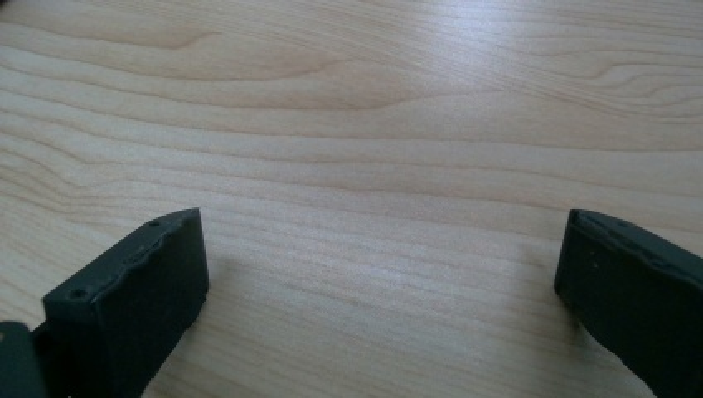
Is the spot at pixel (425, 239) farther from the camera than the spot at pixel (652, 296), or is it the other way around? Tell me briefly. The spot at pixel (425, 239), by depth.
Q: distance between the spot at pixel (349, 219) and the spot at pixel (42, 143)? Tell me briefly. roughly 10.5 cm
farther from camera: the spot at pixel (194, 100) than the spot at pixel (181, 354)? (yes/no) yes
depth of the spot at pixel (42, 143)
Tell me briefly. Its depth is about 11.8 cm.
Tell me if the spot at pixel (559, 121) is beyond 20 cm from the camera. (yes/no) no
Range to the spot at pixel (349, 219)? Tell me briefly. Estimated at 10.6 cm.
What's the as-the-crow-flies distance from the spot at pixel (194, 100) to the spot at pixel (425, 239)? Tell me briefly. roughly 9.2 cm
